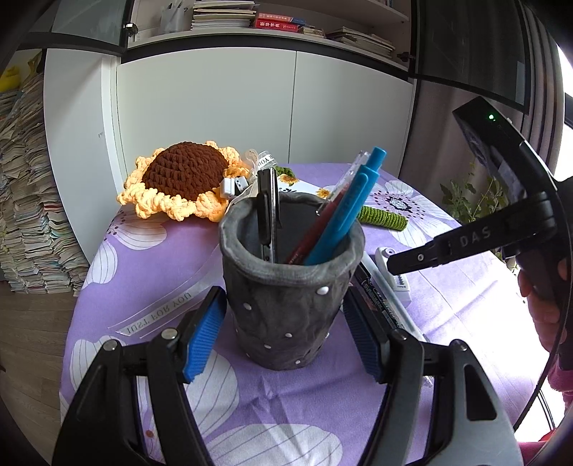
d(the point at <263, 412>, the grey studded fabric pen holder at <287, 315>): 3.2 inches
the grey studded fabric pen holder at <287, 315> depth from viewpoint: 3.5 inches
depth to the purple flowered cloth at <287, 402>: 4.4 inches
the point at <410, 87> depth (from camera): 24.9 inches
